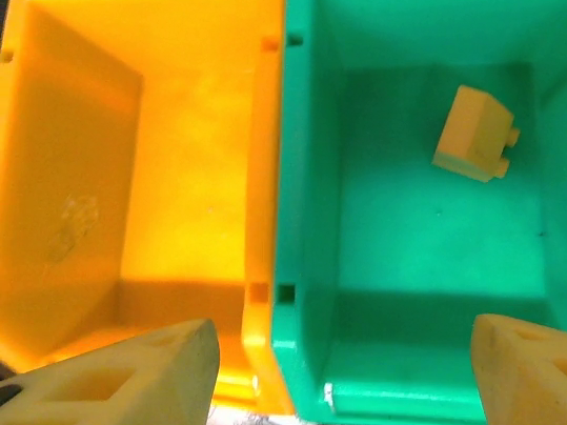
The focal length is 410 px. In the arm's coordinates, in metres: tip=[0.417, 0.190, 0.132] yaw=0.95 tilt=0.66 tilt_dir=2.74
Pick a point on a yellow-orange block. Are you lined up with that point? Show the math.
Yellow-orange block: pixel (478, 132)
Where the gripper would land, going straight down: (381, 297)
Gap right in the image ≈ 0.046 m
Gap up in the image ≈ 0.071 m
Image right, in the arm's axes = (cos(yaw), sin(yaw)) = (cos(0.95), sin(0.95)) = (0.582, 0.813)
Image up, in the arm's axes = (-sin(yaw), cos(yaw)) = (-0.813, 0.582)
Move = gap right × image right + gap up × image up = 0.046 × (0.582, 0.813) + 0.071 × (-0.813, 0.582) = (-0.031, 0.079) m
Goal = tip + move = (0.417, 0.190) + (-0.031, 0.079) = (0.386, 0.269) m
Length of the move = √((-0.031)² + 0.079²) = 0.085 m
Lined up (within 0.02 m)? 0.085 ≥ 0.02, so no
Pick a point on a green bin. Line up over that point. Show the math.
Green bin: pixel (398, 247)
Where the gripper would land, going straight down: (381, 297)
Gap right in the image ≈ 0.009 m
Gap up in the image ≈ 0.024 m
Image right, in the arm's axes = (cos(yaw), sin(yaw)) = (cos(0.95), sin(0.95)) = (0.582, 0.813)
Image up, in the arm's axes = (-sin(yaw), cos(yaw)) = (-0.813, 0.582)
Move = gap right × image right + gap up × image up = 0.009 × (0.582, 0.813) + 0.024 × (-0.813, 0.582) = (-0.014, 0.021) m
Goal = tip + move = (0.417, 0.190) + (-0.014, 0.021) = (0.403, 0.211) m
Length of the move = √((-0.014)² + 0.021²) = 0.025 m
Lined up before the move (within 0.02 m)? 0.025 ≥ 0.02, so no
